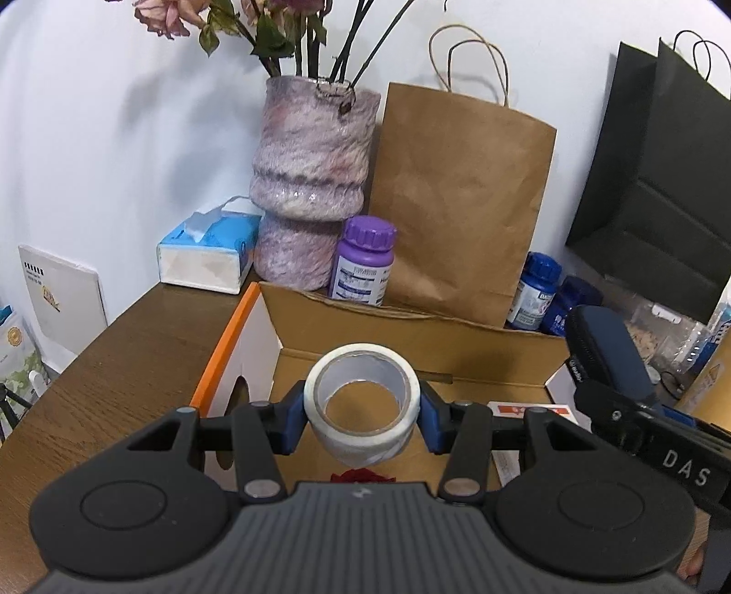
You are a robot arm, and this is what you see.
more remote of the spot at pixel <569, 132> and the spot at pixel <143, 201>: the spot at pixel <143, 201>
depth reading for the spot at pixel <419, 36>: 0.326 metres
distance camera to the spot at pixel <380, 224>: 0.357 metres
